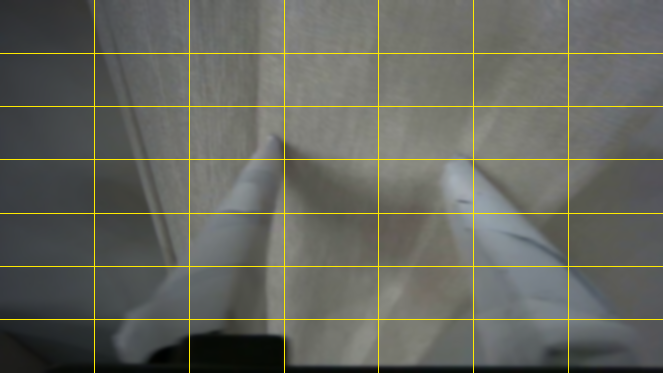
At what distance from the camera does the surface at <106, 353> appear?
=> 84.7 centimetres.
